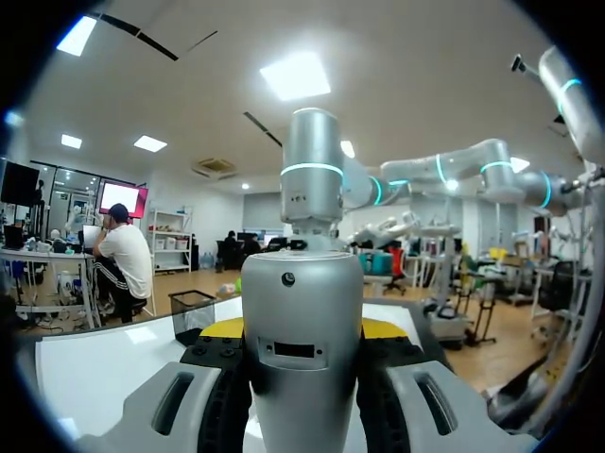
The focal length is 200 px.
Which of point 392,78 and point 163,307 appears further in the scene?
point 163,307

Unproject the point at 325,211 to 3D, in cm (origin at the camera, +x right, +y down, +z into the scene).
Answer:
(2.5, -3.0, 27.7)

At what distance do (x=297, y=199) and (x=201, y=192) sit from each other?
5673 millimetres

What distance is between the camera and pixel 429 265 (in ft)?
13.834

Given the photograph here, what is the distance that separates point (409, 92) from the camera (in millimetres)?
1567

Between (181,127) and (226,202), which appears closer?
(181,127)

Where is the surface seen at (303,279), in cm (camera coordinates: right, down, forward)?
(-0.1, 1.6, 6.7)

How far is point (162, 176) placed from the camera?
3.890m

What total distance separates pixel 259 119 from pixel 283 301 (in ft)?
9.565

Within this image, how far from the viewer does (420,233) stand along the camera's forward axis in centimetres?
164.9

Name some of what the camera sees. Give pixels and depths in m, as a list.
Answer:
- probe (303,350): 0.067 m

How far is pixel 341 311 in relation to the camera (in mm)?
69

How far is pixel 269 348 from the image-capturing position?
2.71 inches

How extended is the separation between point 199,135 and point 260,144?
3.565 feet

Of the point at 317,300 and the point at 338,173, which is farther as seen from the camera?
the point at 338,173

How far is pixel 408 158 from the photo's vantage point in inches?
126.03

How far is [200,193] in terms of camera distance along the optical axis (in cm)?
497.1

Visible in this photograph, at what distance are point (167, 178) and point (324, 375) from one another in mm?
5529
